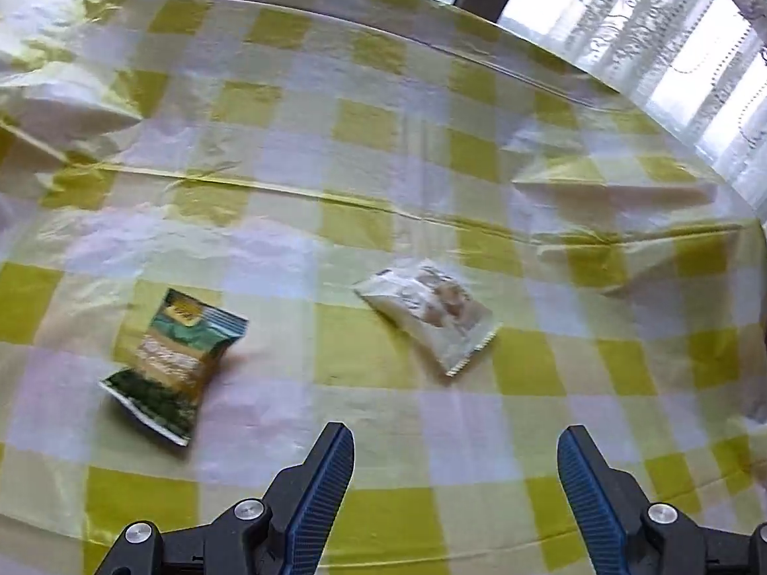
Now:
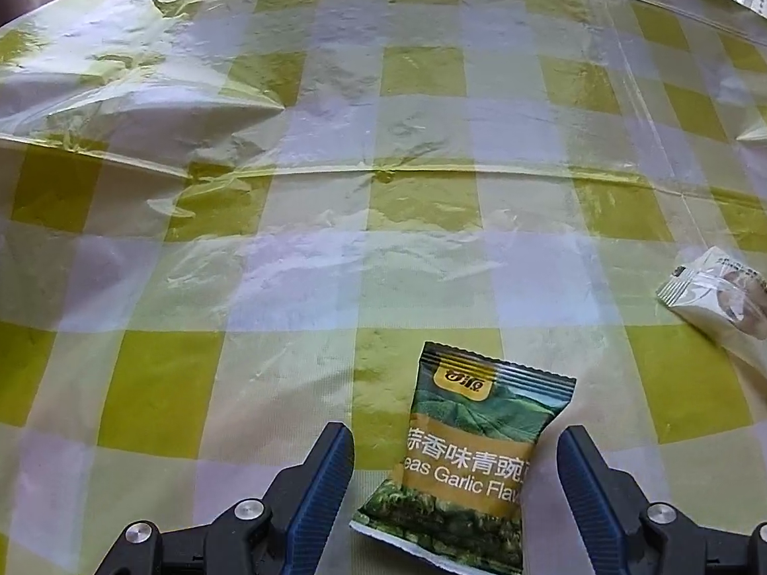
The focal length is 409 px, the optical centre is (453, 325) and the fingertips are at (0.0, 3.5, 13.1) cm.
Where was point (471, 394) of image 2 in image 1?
[185, 321]
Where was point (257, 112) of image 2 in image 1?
[123, 119]
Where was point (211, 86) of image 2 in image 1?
[98, 91]
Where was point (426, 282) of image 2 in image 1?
[188, 257]
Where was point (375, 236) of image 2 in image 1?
[168, 223]
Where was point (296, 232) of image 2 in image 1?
[122, 214]
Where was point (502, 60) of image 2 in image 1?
[310, 101]
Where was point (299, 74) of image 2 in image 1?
[161, 93]
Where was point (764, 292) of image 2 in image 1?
[453, 294]
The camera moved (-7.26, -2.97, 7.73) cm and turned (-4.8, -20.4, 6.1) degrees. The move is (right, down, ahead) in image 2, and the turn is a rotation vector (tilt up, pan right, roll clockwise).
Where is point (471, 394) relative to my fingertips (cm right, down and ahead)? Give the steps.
Match in image 1: (185, 321)
Lens distortion: too large to triangulate
Depth by eye ≈ 13.2 cm
Right of the camera = (x - centre x) · depth / focal length = (471 - 453) · 13.2 / 409 = 0.6 cm
Down from the camera = (y - centre y) · depth / focal length = (394 - 325) · 13.2 / 409 = 2.2 cm
Offset = (right, down, depth) - fingertips = (0.6, 2.2, 13.2) - (0.0, 3.5, 13.1) = (0.6, -1.3, 0.1) cm
Between the fingers? maybe
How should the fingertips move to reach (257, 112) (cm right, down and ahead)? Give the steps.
Match in image 1: (123, 119)
Lens distortion: too large to triangulate
Depth by eye ≈ 21.5 cm
Right of the camera ≈ -12.6 cm
Down from the camera ≈ -13.7 cm
Offset = (right, down, depth) - fingertips = (-12.6, -13.7, 21.5) - (0.0, 3.5, 13.1) = (-12.6, -17.2, 8.4) cm
Between the fingers? no
